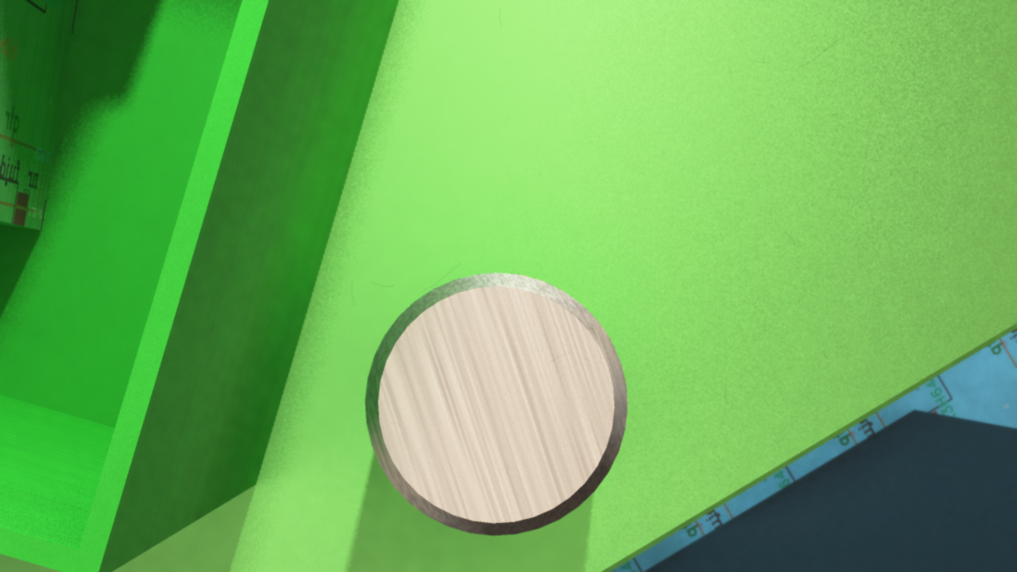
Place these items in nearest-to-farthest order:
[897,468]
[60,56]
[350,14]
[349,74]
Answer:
1. [350,14]
2. [349,74]
3. [60,56]
4. [897,468]

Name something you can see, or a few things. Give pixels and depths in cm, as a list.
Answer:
- can [496, 403]: 45.1 cm

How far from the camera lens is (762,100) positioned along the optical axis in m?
0.565

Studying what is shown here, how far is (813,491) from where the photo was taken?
140.8cm

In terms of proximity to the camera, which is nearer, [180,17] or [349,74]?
[349,74]

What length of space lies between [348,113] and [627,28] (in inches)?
4.29

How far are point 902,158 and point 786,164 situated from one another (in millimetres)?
41

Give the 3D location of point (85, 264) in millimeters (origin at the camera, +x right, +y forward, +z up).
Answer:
(-146, 559, 7)

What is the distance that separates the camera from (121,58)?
1.842 ft

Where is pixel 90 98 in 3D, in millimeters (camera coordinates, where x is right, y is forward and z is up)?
(-145, 561, 65)

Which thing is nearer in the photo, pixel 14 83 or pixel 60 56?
pixel 14 83

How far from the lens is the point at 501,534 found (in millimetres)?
454

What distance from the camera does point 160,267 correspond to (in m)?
0.559

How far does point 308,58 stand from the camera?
0.415 m

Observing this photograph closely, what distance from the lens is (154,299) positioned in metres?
0.342

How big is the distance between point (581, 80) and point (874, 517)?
28.14 inches

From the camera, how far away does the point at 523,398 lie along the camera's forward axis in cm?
45.1

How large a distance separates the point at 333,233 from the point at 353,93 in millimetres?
63
